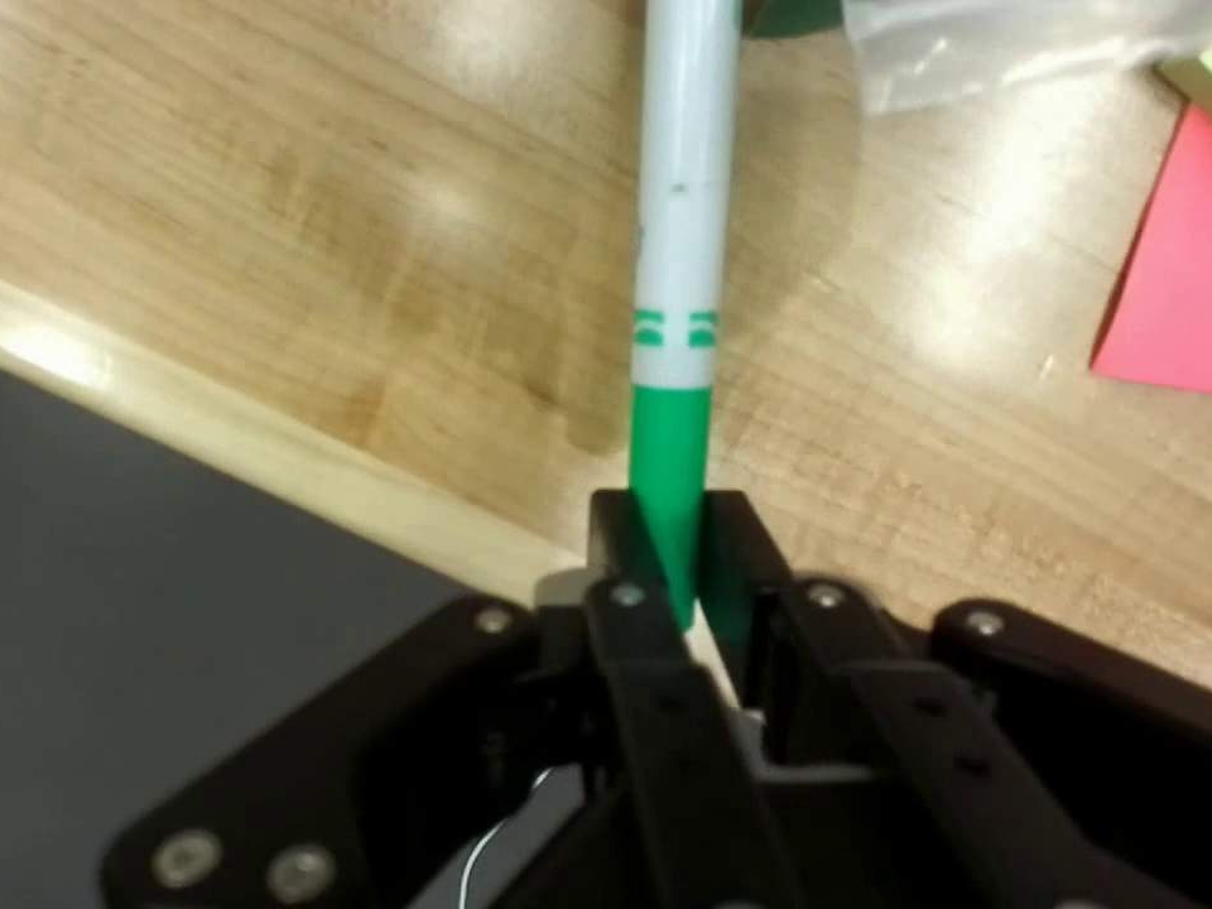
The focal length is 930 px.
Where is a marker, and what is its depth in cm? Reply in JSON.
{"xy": [688, 216], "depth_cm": 14.9}
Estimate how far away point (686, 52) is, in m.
0.143
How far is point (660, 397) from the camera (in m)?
0.157
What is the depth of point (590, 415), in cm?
21.2
